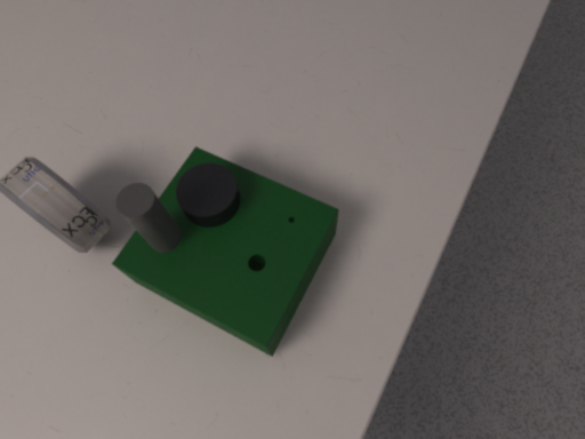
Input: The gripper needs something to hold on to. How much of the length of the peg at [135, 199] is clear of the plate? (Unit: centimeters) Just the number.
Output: 6.4
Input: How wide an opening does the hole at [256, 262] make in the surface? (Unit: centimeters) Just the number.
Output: 1.3
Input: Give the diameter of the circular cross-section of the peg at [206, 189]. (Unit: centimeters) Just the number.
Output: 4.6
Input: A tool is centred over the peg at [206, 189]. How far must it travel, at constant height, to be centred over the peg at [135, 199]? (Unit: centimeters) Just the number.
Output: 4.5
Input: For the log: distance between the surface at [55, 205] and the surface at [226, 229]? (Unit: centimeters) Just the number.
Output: 12.6
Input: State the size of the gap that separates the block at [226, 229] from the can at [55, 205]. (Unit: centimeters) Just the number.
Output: 3.2
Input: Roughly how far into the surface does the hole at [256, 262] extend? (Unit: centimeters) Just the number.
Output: 2.4
